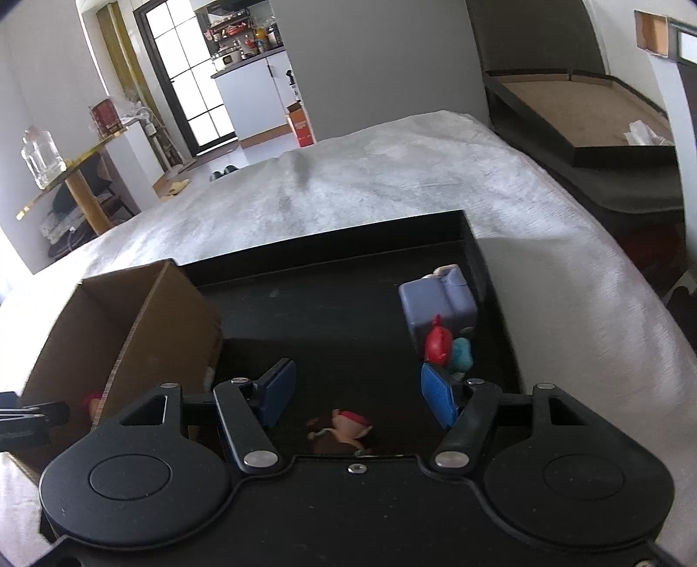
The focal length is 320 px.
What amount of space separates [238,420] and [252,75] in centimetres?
269.9

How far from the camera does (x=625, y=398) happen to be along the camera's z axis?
0.141 meters

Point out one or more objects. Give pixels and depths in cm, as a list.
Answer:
- red cap (344, 430): 16.9 cm
- pale blue box (436, 301): 19.5 cm
- black tray (473, 244): 24.3 cm
- red-and-teal toy (449, 349): 16.2 cm

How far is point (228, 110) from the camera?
2231mm

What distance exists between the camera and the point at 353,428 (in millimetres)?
170

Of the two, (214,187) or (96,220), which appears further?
(96,220)

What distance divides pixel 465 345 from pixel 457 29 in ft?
5.063

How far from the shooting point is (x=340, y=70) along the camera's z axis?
1.208 m

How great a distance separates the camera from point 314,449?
0.181 m

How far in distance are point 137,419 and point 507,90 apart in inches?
25.71

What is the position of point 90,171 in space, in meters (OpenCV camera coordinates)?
(-1.306, -0.564, 1.114)

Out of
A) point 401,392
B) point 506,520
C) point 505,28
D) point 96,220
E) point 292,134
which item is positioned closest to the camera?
point 506,520

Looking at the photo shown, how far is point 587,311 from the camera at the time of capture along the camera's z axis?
19.4 centimetres

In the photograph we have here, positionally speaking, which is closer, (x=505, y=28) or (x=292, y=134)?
(x=505, y=28)

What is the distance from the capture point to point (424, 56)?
3.859 ft

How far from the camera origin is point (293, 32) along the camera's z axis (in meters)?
1.062

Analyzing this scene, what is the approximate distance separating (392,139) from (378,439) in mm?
478

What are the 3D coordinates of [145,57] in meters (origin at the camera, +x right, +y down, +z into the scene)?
(-2.012, -2.179, 1.999)
